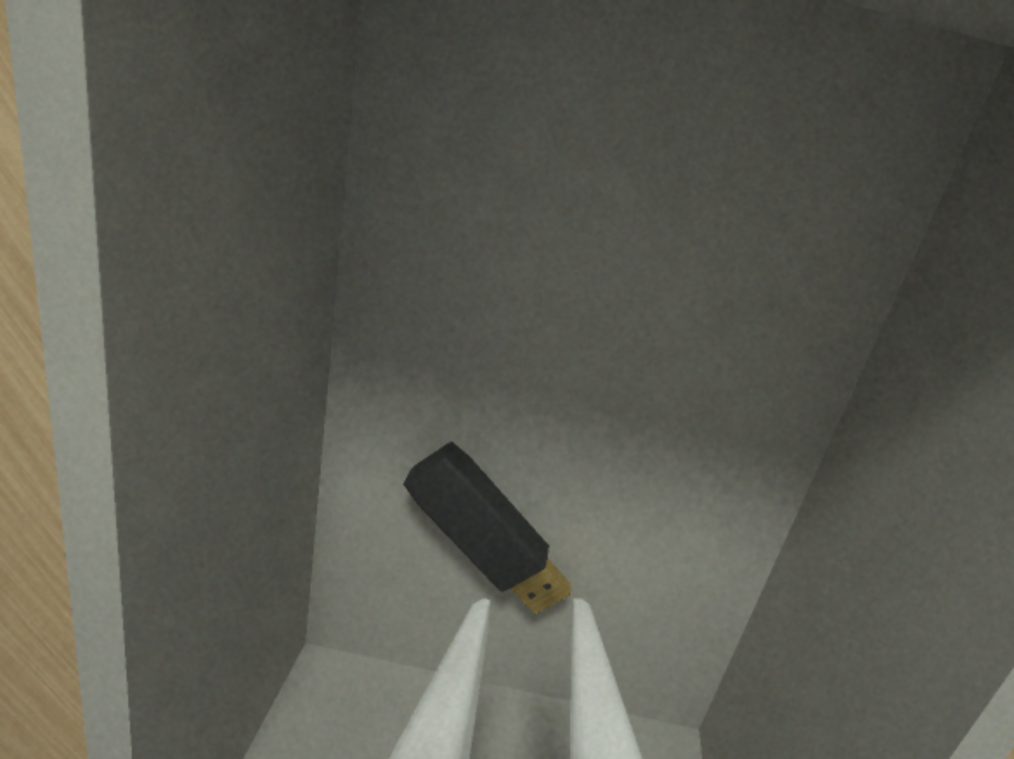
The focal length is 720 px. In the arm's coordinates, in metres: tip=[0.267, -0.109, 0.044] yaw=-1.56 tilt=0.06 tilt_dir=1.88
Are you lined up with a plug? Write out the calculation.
Plug: at (486, 527)
Where the gripper would land: (553, 470)
Offset right in the picture ≈ -0.016 m
Offset up in the picture ≈ -0.011 m
Picture right, in the arm's axes = (cos(yaw), sin(yaw)) = (cos(-1.56), sin(-1.56)) = (0.011, -1.000)
Picture up, in the arm's axes = (-sin(yaw), cos(yaw)) = (1.000, 0.011)
Move = offset right * picture right + offset up * picture up = -0.016 * (0.011, -1.000) + (-0.011) * (1.000, 0.011) = (-0.011, 0.016) m
New position = tip + move = (0.267, -0.109) + (-0.011, 0.016) = (0.256, -0.093) m
Length of the move = sqrt((-0.011)^2 + 0.016^2) = 0.019 m
Lined up (within 0.02 m)? 0.019 < 0.02, so yes
